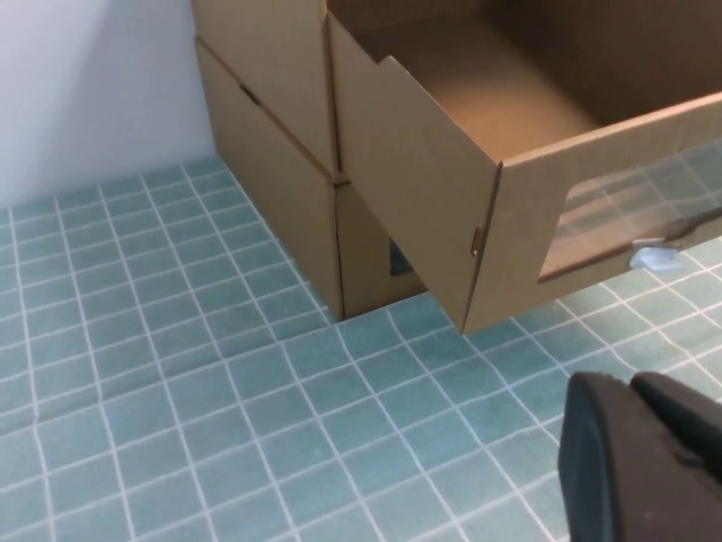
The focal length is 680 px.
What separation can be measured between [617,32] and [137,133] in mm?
489

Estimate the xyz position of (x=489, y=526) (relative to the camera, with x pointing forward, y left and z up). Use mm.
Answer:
(428, -78, -154)

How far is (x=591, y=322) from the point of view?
0.563 metres

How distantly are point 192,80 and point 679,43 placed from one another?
1.572 ft

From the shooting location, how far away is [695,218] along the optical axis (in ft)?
1.509

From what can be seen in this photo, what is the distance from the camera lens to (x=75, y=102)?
0.694 metres

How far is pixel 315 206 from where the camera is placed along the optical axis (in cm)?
52.1

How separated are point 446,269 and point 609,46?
26.8 cm

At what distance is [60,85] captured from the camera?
2.227ft

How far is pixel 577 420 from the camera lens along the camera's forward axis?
0.108 meters

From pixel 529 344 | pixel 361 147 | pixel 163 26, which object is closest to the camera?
pixel 361 147

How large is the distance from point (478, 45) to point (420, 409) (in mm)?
321

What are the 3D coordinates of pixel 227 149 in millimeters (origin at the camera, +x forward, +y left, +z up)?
(736, 146, 137)

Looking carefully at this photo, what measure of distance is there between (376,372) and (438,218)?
194 mm

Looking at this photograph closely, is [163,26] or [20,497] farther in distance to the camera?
[163,26]

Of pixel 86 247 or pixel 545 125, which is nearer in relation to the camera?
pixel 545 125

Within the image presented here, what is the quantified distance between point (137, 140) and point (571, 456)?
0.716 metres

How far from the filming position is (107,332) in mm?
574

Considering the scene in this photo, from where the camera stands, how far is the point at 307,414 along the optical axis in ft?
1.639

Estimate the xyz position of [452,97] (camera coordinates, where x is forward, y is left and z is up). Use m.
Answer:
(0.541, -0.070, 0.142)

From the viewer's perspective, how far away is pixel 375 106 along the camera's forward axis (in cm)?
38.8

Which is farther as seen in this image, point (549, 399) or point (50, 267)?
point (50, 267)

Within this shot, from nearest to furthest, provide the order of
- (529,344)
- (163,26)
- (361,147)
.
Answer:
(361,147)
(529,344)
(163,26)
